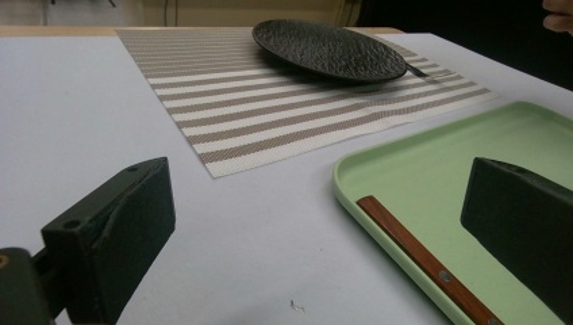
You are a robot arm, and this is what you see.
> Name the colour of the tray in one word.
Green
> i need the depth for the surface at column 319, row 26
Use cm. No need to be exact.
47
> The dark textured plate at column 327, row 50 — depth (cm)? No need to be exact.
42
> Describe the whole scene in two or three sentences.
A pale tabletop holds a striped placemat with a dark, textured plate on it and a utensil partly visible beside the plate. In front, a light green tray holds something with a brown wooden handle. Two dark gripper jaws reach in from the left and right edges.
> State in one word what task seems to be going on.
Table-setting
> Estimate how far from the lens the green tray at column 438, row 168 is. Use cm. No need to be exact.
25
